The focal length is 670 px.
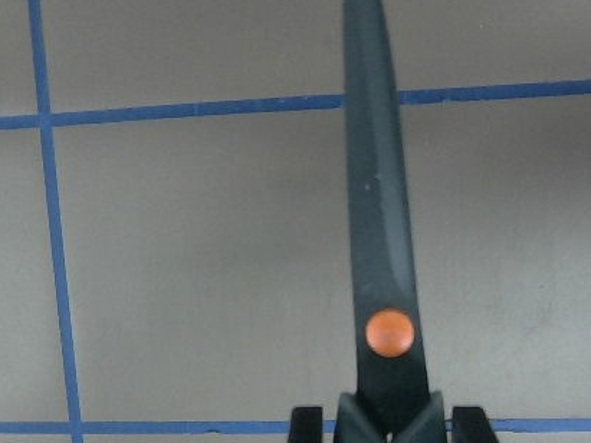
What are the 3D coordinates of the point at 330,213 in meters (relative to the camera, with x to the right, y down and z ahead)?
(0.025, -0.006, 0.488)

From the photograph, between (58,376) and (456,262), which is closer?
(456,262)

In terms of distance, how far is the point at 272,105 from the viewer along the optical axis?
1.615ft

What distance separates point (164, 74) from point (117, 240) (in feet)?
0.428

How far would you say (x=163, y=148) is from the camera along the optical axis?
508mm

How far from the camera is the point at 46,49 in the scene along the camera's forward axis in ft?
1.707

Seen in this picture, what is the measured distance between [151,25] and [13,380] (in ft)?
0.974

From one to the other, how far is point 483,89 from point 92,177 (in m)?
0.297

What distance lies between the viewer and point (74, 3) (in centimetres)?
51.5

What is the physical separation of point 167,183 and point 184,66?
8.7cm

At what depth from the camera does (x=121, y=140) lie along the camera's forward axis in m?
0.513

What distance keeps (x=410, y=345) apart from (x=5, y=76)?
1.564 ft

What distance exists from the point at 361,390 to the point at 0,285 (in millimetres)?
462

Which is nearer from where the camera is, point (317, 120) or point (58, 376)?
point (317, 120)

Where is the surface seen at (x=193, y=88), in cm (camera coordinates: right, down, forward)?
(-7.5, -9.8, 50.2)

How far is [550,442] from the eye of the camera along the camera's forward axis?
1.523 feet

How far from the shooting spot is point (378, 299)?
5.59 inches

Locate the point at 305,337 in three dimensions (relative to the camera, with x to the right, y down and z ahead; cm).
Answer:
(0.8, 8.7, 49.4)

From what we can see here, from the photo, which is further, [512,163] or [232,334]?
[232,334]

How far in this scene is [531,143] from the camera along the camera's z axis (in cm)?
46.2

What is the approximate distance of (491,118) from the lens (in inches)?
18.35
